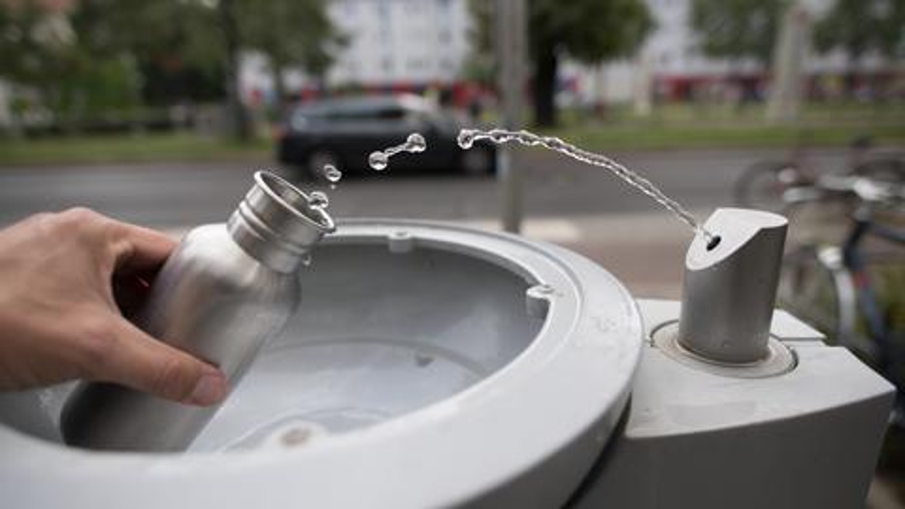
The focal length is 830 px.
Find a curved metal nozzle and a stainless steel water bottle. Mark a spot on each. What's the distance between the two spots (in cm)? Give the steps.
Curved metal nozzle: at (732, 287), depth ≈ 52.5 cm
Stainless steel water bottle: at (208, 315), depth ≈ 48.6 cm
Offset in the image plane ≈ 32.2 cm
Depth offset = 52.5 − 48.6 = 3.9 cm
Total distance = √(offset in the image plane² + depth offset²) = √(32.2² + 3.9²) = 32.4 cm
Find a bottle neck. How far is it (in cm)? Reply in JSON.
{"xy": [278, 223], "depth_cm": 48.5}
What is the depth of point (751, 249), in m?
0.516
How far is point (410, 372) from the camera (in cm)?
73.7
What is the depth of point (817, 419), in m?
0.488
